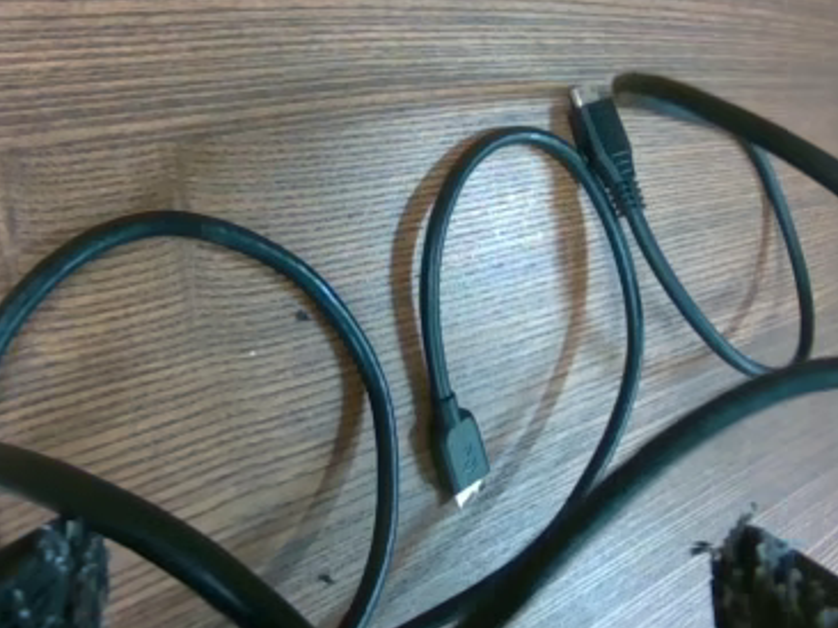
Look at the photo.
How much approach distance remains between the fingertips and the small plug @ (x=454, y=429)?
4.1 in or so.
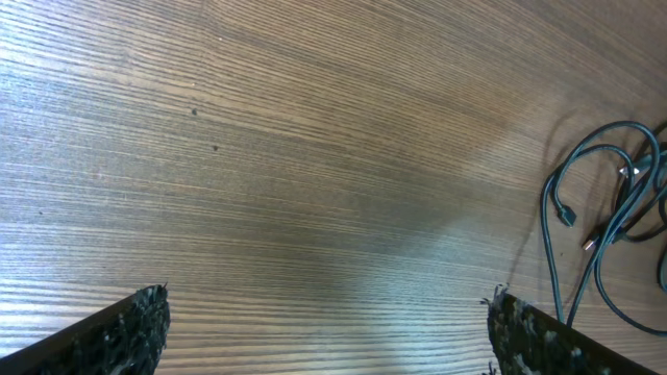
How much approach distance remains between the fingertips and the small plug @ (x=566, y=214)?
9.5 in or so.
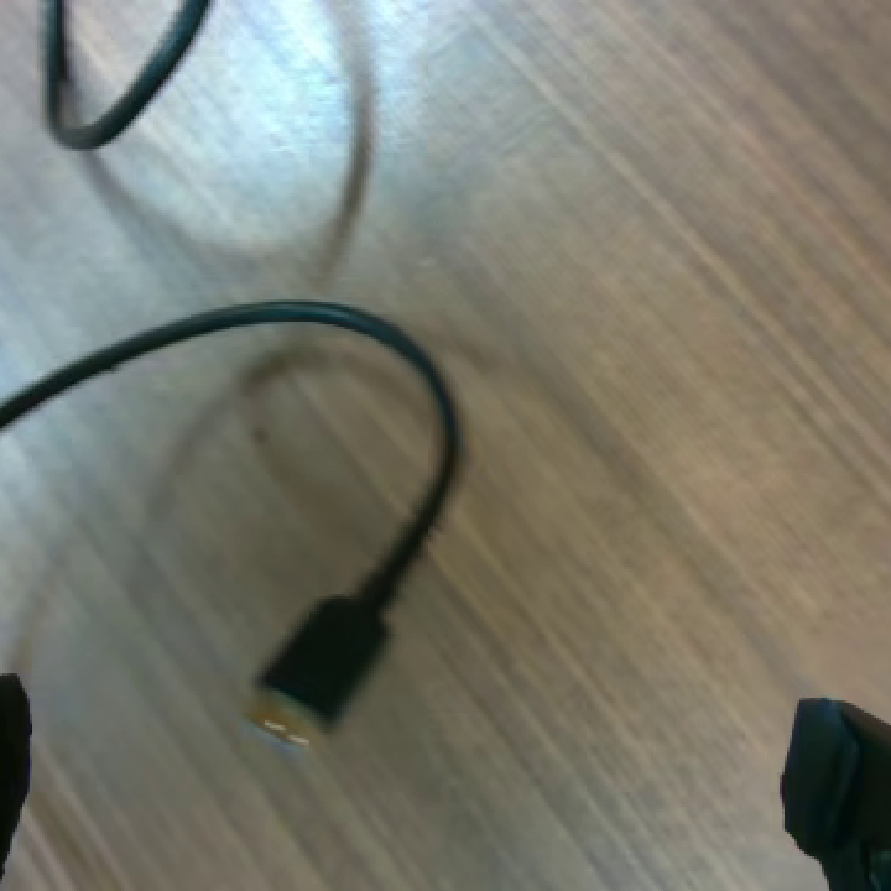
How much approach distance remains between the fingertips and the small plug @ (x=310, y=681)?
4.1 in or so.
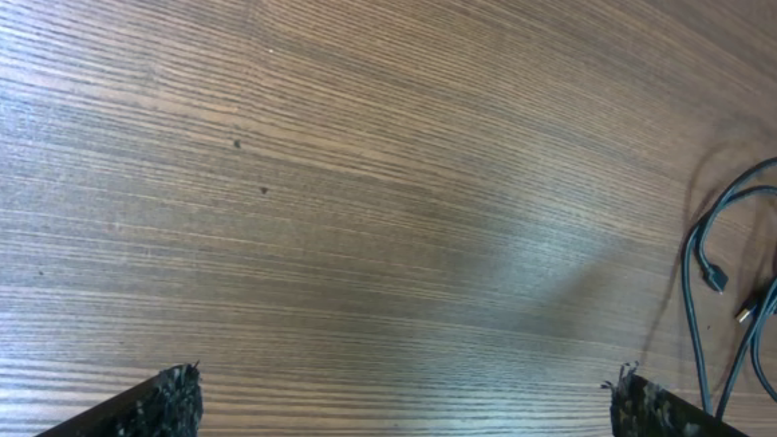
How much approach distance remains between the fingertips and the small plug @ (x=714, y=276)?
9.4 in or so.
